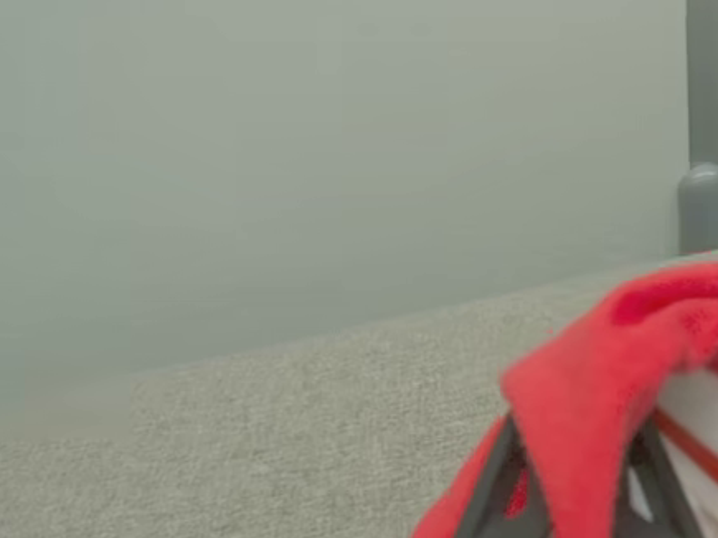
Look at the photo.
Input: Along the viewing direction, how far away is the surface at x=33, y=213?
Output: ~61 centimetres
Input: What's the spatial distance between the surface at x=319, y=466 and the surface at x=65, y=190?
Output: ~39 centimetres
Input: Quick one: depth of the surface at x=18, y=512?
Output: ~30 centimetres
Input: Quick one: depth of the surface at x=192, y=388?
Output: ~34 centimetres
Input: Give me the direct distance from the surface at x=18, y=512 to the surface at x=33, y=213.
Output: ~35 centimetres
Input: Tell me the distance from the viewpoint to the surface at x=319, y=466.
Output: ~28 centimetres
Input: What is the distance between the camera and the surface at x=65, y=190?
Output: ~60 centimetres
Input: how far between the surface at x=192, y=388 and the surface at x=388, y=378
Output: ~8 centimetres
